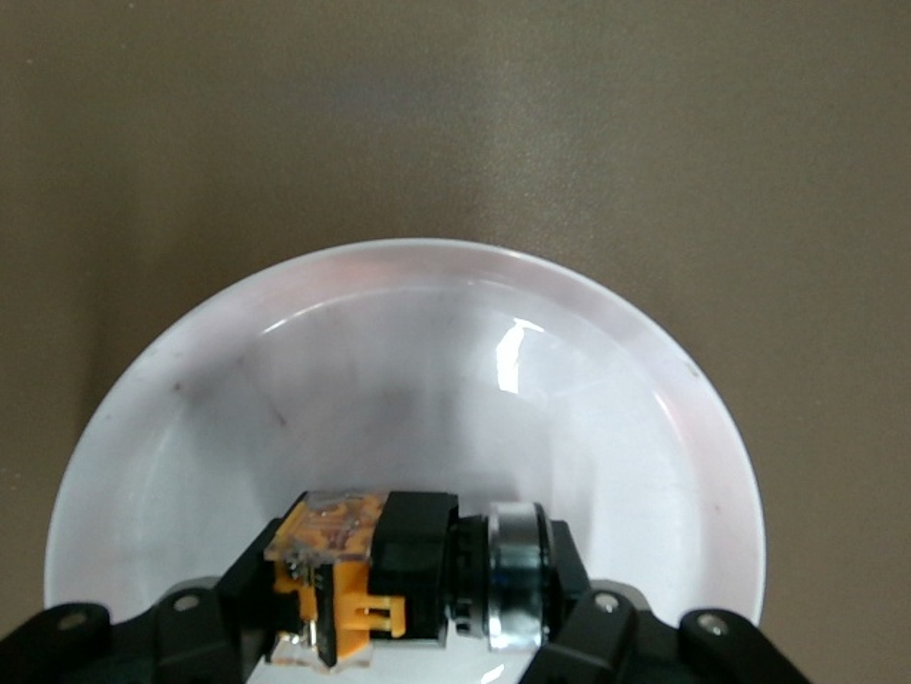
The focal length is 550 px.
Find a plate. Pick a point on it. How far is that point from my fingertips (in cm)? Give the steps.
Where the fingertips would meet: pixel (422, 545), depth ≈ 16.4 cm
Plate: pixel (476, 371), depth ≈ 15.0 cm
Forward = object depth - fingertip depth = 15.0 - 16.4 = -1.4 cm
Right of the fingertips ≈ 1.5 cm
Down from the fingertips ≈ -5.2 cm
Straight-line distance = sqrt(forward^2 + right^2 + down^2) = sqrt((-1.4)^2 + 1.5^2 + (-5.2)^2) = 5.6 cm
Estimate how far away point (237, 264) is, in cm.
14.4
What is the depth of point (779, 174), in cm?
15.1
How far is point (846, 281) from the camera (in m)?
0.16
